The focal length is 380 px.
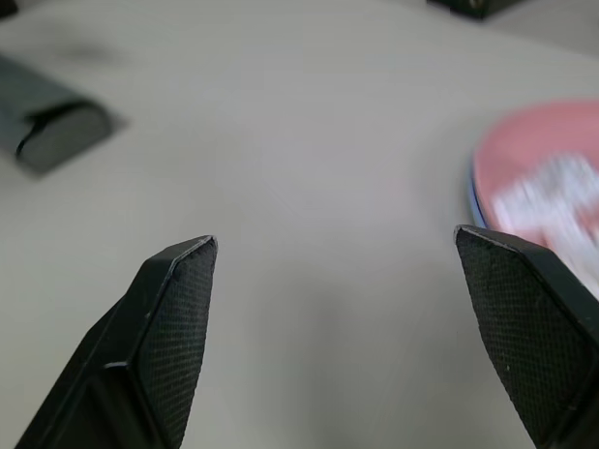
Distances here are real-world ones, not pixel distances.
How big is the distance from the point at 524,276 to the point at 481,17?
46.4 centimetres

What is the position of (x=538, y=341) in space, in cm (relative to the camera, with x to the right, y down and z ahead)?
(4.2, 2.1, 6.7)

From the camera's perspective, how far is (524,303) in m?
0.07

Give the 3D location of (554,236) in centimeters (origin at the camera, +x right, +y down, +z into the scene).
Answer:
(12.8, 0.6, 19.1)

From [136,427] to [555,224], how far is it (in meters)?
0.21

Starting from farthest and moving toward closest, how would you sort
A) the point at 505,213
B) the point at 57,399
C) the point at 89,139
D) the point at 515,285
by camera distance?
the point at 89,139 > the point at 505,213 > the point at 515,285 > the point at 57,399

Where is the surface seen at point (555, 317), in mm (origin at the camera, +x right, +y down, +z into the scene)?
(42, 15, 62)

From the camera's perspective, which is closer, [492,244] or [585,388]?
[585,388]

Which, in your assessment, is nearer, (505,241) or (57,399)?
(57,399)

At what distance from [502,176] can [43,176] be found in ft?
0.93

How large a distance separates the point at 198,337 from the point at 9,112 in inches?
9.77

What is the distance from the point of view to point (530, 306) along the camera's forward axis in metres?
0.07

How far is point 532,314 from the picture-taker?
0.07 metres

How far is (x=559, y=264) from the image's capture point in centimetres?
7.0

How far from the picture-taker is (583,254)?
184 millimetres

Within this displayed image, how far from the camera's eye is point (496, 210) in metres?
0.19

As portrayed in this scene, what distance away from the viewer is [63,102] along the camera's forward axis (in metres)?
0.24

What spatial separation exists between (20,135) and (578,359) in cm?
29.3

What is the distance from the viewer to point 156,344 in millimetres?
62

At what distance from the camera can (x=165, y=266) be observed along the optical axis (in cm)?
7.2

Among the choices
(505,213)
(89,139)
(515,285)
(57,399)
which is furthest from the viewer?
(89,139)

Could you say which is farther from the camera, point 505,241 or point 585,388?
point 505,241

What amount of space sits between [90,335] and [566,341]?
0.249ft
